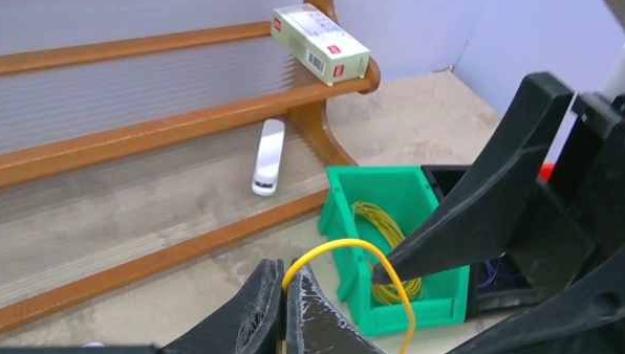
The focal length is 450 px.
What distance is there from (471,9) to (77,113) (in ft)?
2.234

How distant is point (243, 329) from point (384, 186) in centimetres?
46.9

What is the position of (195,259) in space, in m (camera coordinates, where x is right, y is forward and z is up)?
(-0.127, 0.485, -0.089)

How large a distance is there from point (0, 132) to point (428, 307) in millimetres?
453

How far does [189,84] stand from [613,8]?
1.402 feet

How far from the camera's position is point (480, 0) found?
0.813 m

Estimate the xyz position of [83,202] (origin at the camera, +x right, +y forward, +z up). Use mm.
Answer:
(-257, 501, -29)

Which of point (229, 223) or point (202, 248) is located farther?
point (229, 223)

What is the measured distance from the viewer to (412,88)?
82.1 centimetres

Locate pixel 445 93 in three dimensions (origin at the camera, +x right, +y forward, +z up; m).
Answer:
(0.244, 0.833, 0.152)

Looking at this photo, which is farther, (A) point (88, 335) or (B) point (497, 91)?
(B) point (497, 91)

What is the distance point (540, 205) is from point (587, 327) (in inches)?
2.91

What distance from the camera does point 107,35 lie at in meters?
0.509

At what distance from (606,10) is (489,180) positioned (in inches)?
25.09

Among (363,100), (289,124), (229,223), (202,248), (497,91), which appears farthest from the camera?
(497,91)

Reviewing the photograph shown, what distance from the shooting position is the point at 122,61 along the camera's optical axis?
457mm

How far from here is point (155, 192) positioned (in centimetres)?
53.4

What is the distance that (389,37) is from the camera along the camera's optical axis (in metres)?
0.755

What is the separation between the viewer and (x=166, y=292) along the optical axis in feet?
1.477

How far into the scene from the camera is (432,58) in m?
0.860

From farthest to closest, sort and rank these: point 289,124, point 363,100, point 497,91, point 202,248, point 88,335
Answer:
point 497,91 → point 363,100 → point 289,124 → point 202,248 → point 88,335

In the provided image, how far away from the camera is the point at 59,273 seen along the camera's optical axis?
0.437 m

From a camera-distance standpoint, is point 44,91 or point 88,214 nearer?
point 44,91
